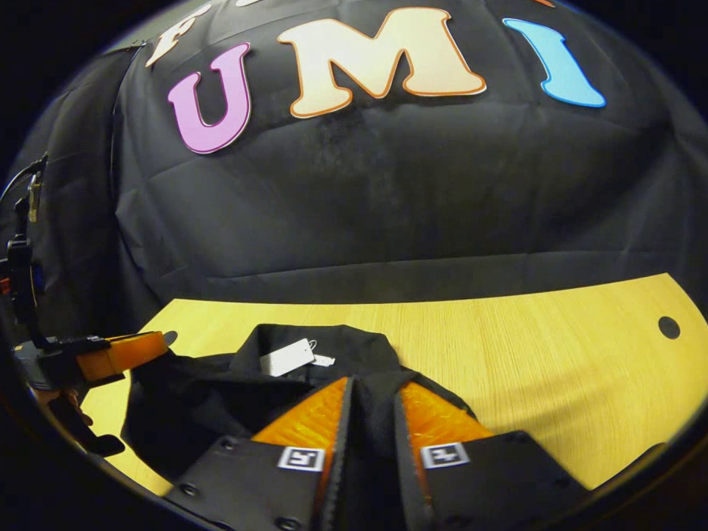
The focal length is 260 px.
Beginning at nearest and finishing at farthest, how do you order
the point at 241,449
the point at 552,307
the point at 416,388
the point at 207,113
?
the point at 241,449 < the point at 416,388 < the point at 552,307 < the point at 207,113

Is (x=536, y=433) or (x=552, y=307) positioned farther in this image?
(x=552, y=307)

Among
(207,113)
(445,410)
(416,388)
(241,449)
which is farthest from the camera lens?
(207,113)

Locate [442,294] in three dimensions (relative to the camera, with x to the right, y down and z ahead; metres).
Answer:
(0.185, 0.067, 0.518)

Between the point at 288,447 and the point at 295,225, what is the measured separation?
1.614ft

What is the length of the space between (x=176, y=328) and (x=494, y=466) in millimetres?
511

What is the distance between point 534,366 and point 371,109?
48.0cm

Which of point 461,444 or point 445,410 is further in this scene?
point 445,410

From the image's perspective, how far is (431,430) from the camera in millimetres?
77

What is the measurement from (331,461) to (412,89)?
0.515m

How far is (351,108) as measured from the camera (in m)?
0.385

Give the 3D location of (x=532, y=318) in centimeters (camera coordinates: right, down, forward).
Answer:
(20.6, 6.5, 24.4)

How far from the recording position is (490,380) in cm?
18.8

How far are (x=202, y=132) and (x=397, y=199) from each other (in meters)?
0.485

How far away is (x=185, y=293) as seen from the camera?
0.717 meters

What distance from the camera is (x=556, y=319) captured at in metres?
0.229

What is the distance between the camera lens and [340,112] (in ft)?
1.291

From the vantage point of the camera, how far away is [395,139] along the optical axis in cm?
39.9

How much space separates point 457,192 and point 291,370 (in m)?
0.408

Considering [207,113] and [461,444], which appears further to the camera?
[207,113]

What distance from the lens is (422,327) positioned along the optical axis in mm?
282

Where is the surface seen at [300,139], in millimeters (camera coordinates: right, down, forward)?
(-101, -270, 433)

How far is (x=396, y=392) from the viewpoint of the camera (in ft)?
0.374
